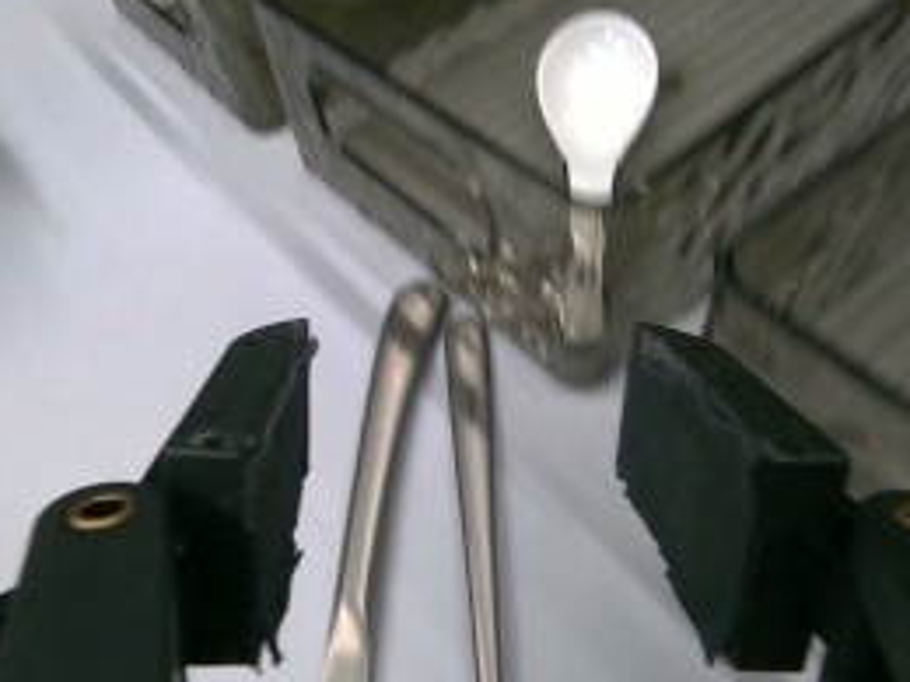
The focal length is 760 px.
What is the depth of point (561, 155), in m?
0.26
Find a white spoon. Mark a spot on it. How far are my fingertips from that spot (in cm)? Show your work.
Where the fingertips would meet: pixel (451, 366), depth ≈ 11.2 cm
White spoon: pixel (600, 64), depth ≈ 27.6 cm
Forward = object depth − fingertip depth = 27.6 − 11.2 = 16.4 cm
Right of the fingertips ≈ 6.7 cm
Down from the fingertips ≈ -10.0 cm
Distance = √(forward² + right² + down²) = √(16.4² + 6.7² + (-10.0)²) = 20.3 cm
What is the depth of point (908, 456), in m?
0.13
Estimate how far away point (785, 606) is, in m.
0.07
